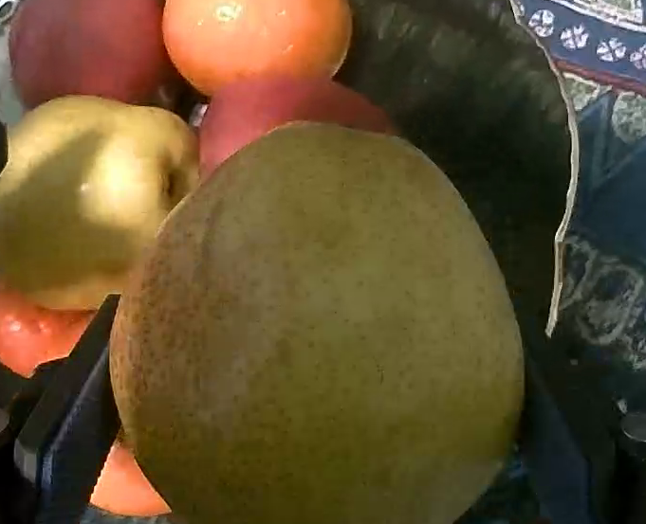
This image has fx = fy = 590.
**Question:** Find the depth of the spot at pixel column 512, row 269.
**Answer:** 5.4 inches

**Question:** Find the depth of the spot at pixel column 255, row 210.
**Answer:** 3.2 inches

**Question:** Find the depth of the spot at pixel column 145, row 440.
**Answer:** 3.3 inches

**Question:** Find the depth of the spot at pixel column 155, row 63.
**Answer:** 7.2 inches

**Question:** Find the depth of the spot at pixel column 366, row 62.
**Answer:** 7.6 inches

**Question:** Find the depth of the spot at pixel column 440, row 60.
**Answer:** 6.6 inches

